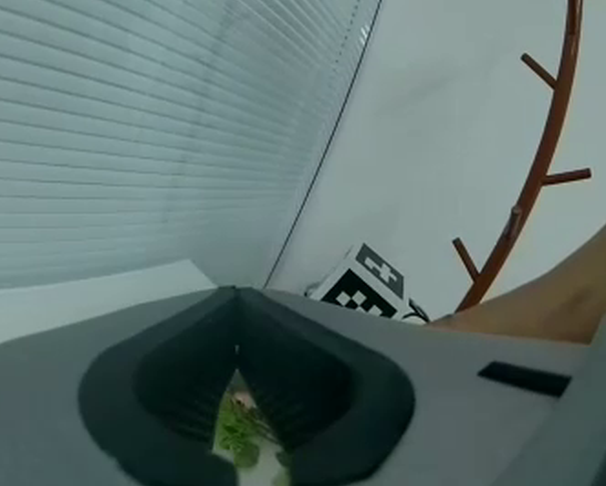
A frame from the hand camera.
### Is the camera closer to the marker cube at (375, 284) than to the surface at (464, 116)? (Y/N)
Y.

